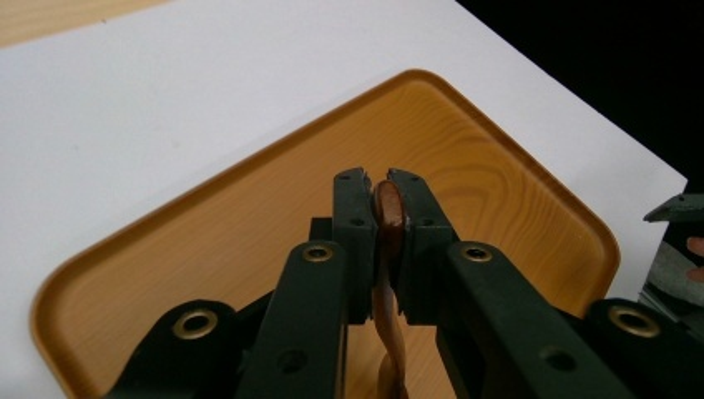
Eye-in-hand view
Comparing point (324, 320) and point (268, 87), the smaller distance from the camera belongs to point (324, 320).
Comparing the tray near (517, 200) and point (648, 336), the smaller distance from the camera belongs to point (648, 336).
Comparing point (30, 310) and point (314, 130), the smaller distance from the camera belongs to point (30, 310).
Comparing point (186, 251) and point (107, 103), the smaller distance from the camera belongs to point (186, 251).
The straight-line distance between the tray near (517, 200) and point (186, 251) is 282 mm.
distance from point (314, 130) to point (30, 310) is roughly 214 mm
The straight-line distance between point (107, 103) and point (324, 320) is 293 mm.
